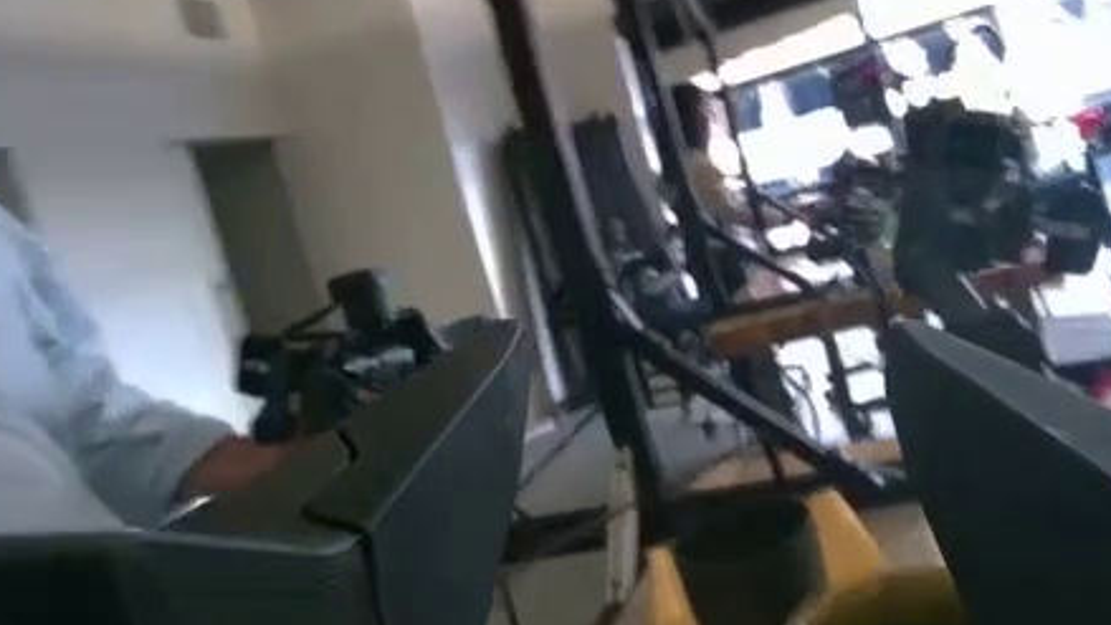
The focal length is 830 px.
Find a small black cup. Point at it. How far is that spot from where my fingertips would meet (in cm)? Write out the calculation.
Where the fingertips would meet: at (732, 360), depth ≈ 10.9 cm
Small black cup: at (747, 555), depth ≈ 40.4 cm
Ahead = object depth - fingertip depth = 40.4 - 10.9 = 29.5 cm
Right of the fingertips ≈ 3.6 cm
Down from the fingertips ≈ 14.7 cm
Total distance = √(ahead² + right² + down²) = √(29.5² + 3.6² + 14.7²) = 33.2 cm
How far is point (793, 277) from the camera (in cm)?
204.9
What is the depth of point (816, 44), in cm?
461.1
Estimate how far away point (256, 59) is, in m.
4.383
